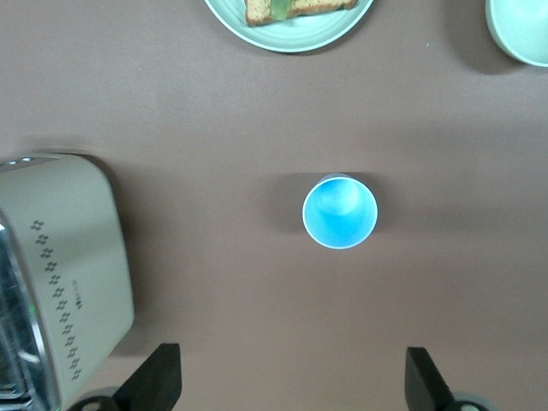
To get the tool pointing straight at the light-blue cup at 339,211, which way do I go and by how much, in cm?
3.7 cm right; 4.9 cm up

To center the gripper on the toaster, go left or right?
Left

image from the wrist: is it up or down to get on the plate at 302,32
Up

How far forward is the plate, measured from the fingertips along where the gripper points, in cm?
About 26.8 cm

Looking down the gripper's axis, how far ahead of the tips is the light-blue cup at 339,211, in cm?
About 31.9 cm

How far forward until the jaws are level with the toaster, in cm?
About 19.7 cm

